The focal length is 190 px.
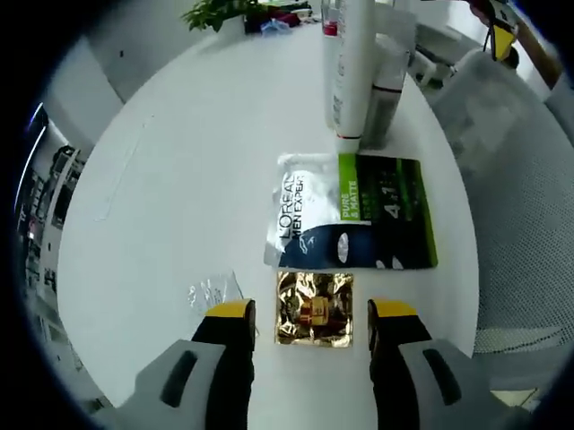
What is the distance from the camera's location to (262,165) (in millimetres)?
199

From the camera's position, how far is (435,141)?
0.199m

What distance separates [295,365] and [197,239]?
0.503 ft

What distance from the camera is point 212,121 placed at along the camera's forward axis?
24.2cm

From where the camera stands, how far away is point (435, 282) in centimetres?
14.1

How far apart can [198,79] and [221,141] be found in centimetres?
33.1

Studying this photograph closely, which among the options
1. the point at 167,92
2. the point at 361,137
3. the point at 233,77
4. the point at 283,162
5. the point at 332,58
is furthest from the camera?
the point at 167,92

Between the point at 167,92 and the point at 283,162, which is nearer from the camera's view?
the point at 283,162

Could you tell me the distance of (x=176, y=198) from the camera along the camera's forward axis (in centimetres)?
19.5

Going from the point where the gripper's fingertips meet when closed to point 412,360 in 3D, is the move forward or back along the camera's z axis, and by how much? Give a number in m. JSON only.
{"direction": "back", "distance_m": 0.075}

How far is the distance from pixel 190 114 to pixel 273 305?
346 millimetres

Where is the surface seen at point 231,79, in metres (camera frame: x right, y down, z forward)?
(-0.156, -0.298, 0.297)

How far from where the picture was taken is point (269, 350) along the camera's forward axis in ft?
0.437

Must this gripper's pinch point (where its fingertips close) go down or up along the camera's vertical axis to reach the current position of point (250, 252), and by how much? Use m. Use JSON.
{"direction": "up", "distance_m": 0.021}

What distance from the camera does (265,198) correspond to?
7.21 inches

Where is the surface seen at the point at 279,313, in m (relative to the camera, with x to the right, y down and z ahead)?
(-0.022, 0.078, 0.145)

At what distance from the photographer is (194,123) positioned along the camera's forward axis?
249 mm

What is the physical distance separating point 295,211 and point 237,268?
7.5cm

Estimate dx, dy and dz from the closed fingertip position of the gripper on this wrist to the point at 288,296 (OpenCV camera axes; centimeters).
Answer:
(-1.2, 1.4, 2.5)

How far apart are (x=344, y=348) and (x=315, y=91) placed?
0.329 m

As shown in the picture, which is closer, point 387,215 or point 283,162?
point 387,215

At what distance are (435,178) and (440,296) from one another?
129 mm

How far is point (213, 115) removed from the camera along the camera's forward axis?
249 mm

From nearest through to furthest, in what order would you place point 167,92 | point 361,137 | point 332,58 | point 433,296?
1. point 332,58
2. point 433,296
3. point 361,137
4. point 167,92

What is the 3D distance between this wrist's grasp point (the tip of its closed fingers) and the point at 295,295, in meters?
0.029

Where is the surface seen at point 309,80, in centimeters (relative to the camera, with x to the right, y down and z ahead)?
(0.7, -24.1, 26.3)
